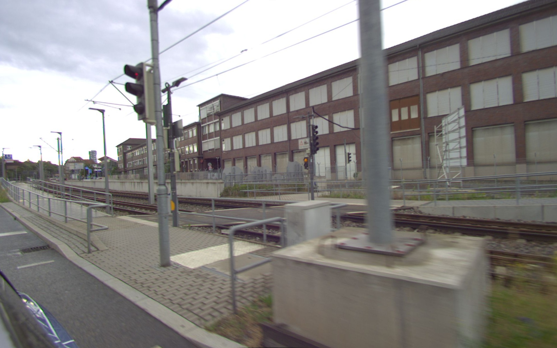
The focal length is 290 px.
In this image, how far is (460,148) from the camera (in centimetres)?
1518

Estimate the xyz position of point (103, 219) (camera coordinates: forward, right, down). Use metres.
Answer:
(10.79, -6.36, 1.67)

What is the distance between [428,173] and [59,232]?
110 feet

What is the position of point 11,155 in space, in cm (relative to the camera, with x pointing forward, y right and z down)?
(3195, -2901, -194)

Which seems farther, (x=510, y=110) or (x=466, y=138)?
(x=510, y=110)

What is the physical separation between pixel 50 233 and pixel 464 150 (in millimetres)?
17208

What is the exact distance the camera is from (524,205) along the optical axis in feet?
29.7

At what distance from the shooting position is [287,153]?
1872 inches

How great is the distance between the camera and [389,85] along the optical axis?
2394mm

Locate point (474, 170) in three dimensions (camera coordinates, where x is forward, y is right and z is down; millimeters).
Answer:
(29185, 20198, -280)

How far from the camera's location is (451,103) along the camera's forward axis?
30.4 meters

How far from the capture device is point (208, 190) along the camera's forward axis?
2110 centimetres

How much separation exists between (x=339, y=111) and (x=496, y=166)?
18.8 m

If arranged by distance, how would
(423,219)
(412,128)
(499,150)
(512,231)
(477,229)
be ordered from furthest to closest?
(412,128) → (499,150) → (423,219) → (477,229) → (512,231)

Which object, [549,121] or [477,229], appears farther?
[549,121]

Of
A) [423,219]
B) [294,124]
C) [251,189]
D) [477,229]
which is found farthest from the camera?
[294,124]

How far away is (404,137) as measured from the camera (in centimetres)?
3417

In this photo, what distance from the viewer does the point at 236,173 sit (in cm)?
2150

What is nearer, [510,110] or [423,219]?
[423,219]

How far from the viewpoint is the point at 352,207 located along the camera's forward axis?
38.4ft

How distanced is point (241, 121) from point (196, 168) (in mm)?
21997

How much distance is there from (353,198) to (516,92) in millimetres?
23513

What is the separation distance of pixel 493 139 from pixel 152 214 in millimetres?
31478
